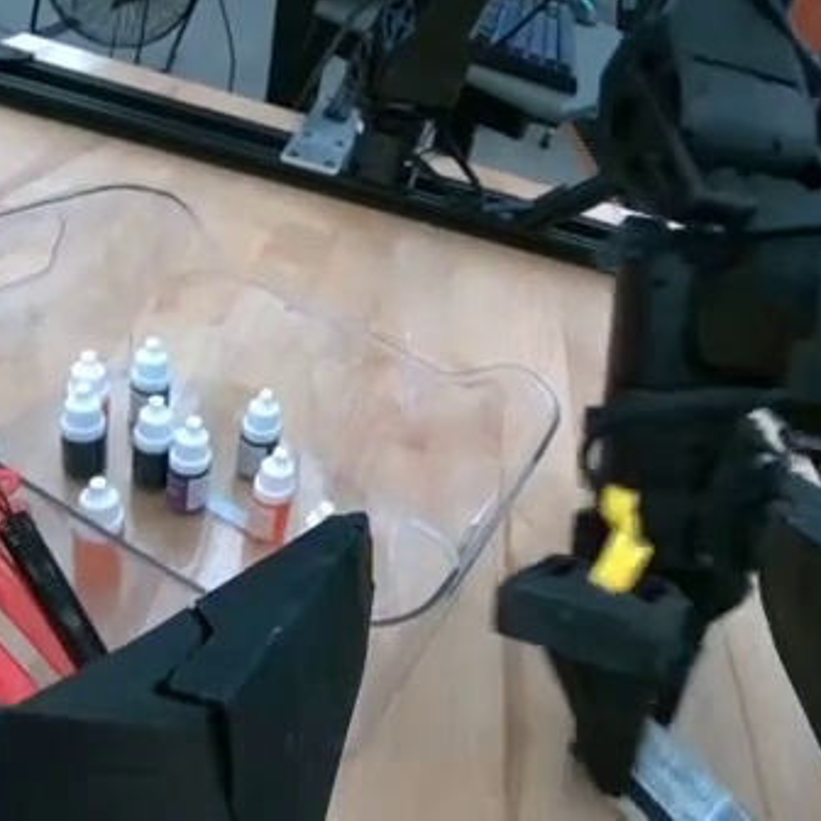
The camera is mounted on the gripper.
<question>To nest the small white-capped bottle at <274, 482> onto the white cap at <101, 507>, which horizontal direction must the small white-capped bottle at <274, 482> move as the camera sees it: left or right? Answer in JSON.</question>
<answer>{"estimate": "left"}</answer>
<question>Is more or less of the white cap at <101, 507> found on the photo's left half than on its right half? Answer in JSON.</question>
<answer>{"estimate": "more"}</answer>
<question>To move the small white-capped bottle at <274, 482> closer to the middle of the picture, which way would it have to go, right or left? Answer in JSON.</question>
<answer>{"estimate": "right"}</answer>
